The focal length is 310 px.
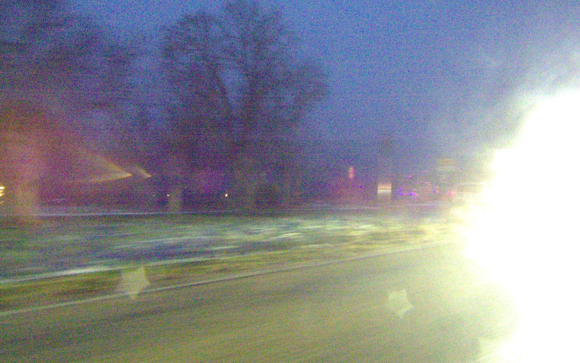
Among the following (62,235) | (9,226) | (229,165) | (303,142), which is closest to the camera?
(62,235)

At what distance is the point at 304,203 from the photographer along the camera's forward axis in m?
21.7

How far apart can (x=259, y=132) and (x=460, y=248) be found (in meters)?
10.8

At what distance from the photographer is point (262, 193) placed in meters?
23.3

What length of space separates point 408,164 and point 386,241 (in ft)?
29.8

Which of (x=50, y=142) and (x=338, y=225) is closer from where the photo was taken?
(x=338, y=225)

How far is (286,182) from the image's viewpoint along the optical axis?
21047 millimetres

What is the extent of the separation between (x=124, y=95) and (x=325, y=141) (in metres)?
12.0

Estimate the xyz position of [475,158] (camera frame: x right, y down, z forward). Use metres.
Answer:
(8.33, -1.01, 13.97)

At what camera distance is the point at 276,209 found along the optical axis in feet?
55.2

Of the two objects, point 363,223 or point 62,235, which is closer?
point 62,235

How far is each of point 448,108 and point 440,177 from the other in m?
3.08

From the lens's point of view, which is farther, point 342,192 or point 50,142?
point 342,192

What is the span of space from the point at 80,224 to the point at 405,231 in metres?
9.80

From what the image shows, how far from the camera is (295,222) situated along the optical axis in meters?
10.2

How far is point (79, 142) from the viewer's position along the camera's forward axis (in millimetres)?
13393

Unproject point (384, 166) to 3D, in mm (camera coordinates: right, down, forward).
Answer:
(2441, -372, 8091)

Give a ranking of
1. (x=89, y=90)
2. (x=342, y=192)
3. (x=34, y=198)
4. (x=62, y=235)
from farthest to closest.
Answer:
(x=342, y=192) > (x=89, y=90) > (x=34, y=198) > (x=62, y=235)

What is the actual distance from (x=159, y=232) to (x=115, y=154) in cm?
1917

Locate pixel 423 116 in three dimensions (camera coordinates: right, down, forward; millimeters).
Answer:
(6406, -3008, 14992)

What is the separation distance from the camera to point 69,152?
86.0ft

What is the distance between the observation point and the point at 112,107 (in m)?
14.5

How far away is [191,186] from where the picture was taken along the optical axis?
2623 cm
